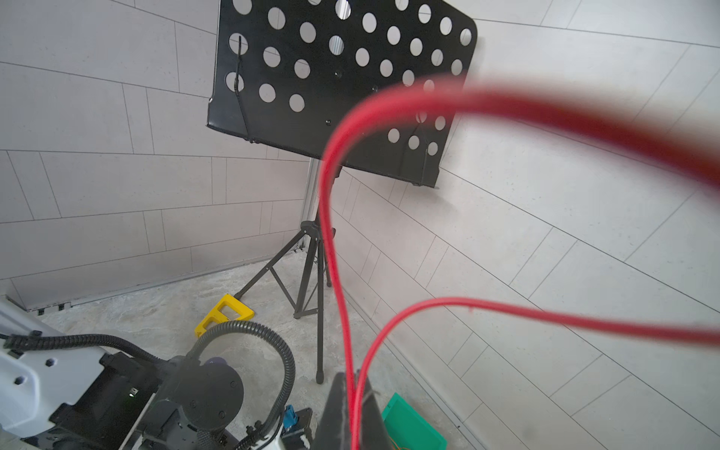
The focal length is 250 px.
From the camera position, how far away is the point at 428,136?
47.0cm

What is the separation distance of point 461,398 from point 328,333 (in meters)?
0.363

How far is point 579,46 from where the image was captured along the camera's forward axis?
0.368 metres

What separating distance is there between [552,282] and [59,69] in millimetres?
943

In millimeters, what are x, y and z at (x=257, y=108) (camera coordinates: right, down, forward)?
(-134, -176, 366)

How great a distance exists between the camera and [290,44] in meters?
0.356

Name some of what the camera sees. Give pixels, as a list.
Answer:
- red cable [329,233]

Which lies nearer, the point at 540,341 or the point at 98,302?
the point at 540,341

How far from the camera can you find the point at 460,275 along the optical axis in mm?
571

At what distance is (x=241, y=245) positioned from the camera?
87.8 cm

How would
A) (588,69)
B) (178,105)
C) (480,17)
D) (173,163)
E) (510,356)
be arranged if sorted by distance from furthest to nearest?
1. (173,163)
2. (178,105)
3. (510,356)
4. (480,17)
5. (588,69)

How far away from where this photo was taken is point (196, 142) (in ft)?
2.100

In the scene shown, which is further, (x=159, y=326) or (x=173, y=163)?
(x=173, y=163)

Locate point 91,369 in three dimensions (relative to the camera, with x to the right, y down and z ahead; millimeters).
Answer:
(-240, 114, 234)

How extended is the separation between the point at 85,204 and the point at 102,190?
0.146 ft

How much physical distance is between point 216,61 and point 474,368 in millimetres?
723

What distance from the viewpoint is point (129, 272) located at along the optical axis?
69.4cm

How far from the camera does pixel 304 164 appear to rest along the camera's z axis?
0.873 metres
